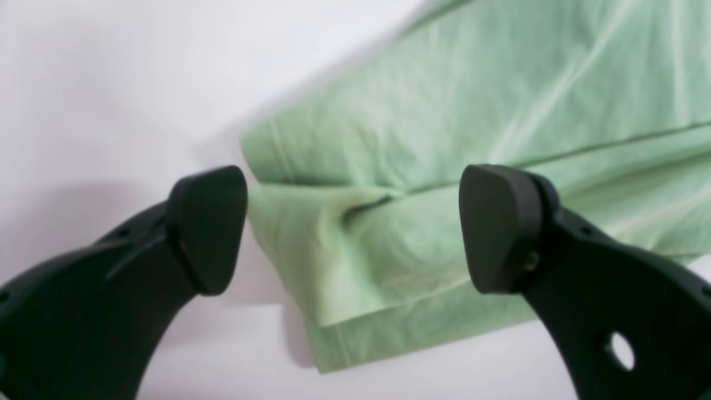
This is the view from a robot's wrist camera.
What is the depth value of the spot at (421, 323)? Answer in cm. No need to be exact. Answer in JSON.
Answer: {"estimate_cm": 20}
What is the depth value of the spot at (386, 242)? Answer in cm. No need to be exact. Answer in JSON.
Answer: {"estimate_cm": 18}
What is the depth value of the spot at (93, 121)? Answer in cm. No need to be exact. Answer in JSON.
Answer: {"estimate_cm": 19}
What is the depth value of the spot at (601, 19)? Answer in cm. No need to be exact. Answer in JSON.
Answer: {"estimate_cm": 17}
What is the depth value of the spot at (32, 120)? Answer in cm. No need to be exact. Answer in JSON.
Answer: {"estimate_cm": 19}
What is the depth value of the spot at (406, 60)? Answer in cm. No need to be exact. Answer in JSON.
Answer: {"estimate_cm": 18}
